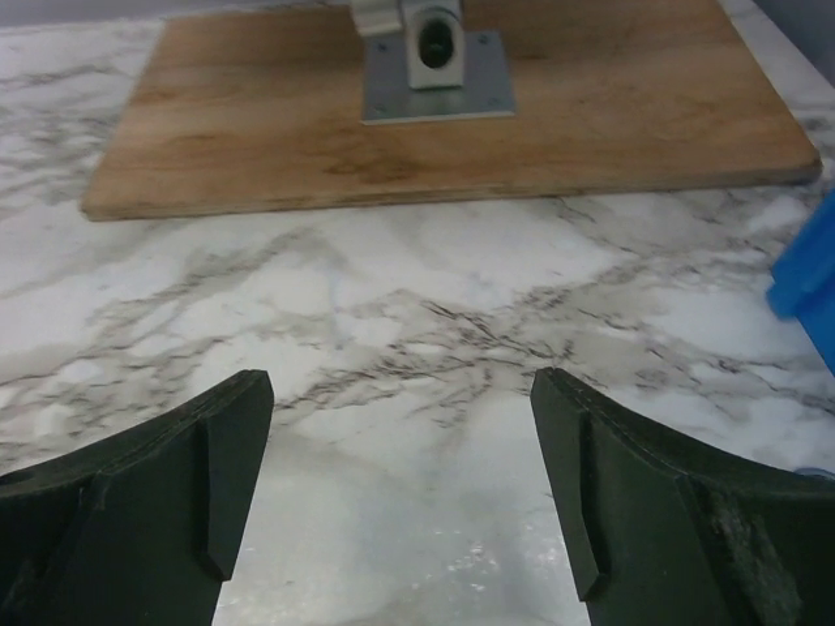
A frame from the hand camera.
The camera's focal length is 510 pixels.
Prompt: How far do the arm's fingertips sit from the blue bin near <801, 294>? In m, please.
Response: 0.20 meters.

